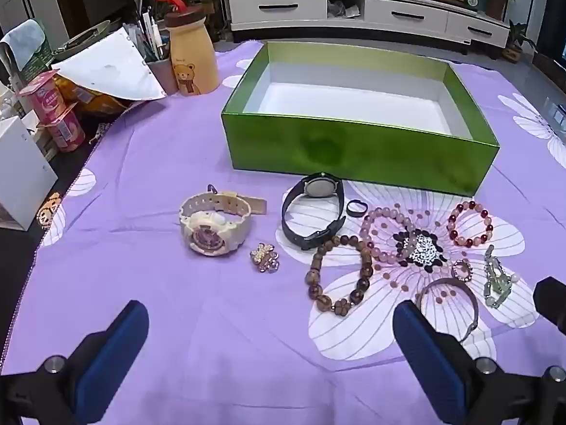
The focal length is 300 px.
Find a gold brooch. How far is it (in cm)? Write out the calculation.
Position in the image: (264, 256)
Endpoints: (258, 245), (272, 272)
Apparent span = sqrt((272 - 258)^2 + (272 - 245)^2) = 30 px
Real span: about 2.5 cm
Depth = focal length * real span / apparent span = 300 * 2.5 / 30 = 25.0 cm
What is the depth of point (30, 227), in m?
0.300
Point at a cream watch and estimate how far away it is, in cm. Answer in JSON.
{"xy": [208, 232], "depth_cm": 24.1}
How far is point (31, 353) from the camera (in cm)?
19.8
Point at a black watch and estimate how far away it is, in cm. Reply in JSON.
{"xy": [321, 184], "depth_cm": 27.4}
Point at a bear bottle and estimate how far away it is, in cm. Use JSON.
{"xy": [192, 52], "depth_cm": 38.6}
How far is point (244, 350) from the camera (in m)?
0.207
